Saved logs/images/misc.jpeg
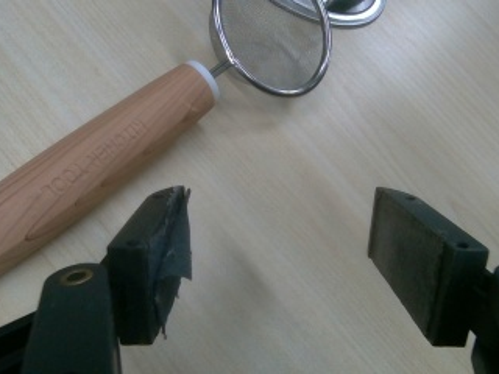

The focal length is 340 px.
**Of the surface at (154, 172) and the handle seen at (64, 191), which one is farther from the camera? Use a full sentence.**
Comparing how far the handle seen at (64, 191) and the surface at (154, 172) are from the camera, the farther is the surface at (154, 172).

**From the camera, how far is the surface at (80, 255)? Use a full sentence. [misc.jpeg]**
The surface at (80, 255) has a depth from the camera of 12.3 cm.

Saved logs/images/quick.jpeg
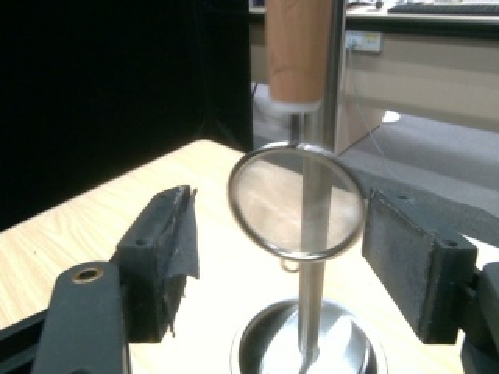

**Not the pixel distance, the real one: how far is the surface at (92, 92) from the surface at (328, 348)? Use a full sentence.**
The distance of the surface at (92, 92) from the surface at (328, 348) is about 109.5 cm.

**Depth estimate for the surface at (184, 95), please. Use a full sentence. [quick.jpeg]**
The image puts the surface at (184, 95) at a depth of 146.1 cm.

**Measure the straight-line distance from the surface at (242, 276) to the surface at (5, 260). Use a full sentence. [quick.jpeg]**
The Euclidean distance from the surface at (242, 276) to the surface at (5, 260) measures 34.2 cm.

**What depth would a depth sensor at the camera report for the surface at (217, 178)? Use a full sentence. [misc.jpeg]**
Measured from the camera, the surface at (217, 178) is 15.6 cm away.

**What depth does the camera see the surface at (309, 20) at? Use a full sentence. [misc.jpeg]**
In camera coordinates, the surface at (309, 20) has a depth of 22.0 cm.

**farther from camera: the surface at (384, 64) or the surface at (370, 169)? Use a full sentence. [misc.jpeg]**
Checking the surface at (384, 64) against the surface at (370, 169), the farther from the camera turns out to be the surface at (384, 64).

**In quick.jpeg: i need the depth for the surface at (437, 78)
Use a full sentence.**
Relative to the camera, the surface at (437, 78) sits at a depth of 148.7 cm.

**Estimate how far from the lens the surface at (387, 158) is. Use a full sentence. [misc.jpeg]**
Looking through the camera, the surface at (387, 158) is about 20.8 cm away.

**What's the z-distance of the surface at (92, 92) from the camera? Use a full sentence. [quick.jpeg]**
Measured from the camera, the surface at (92, 92) is 111.7 cm away.

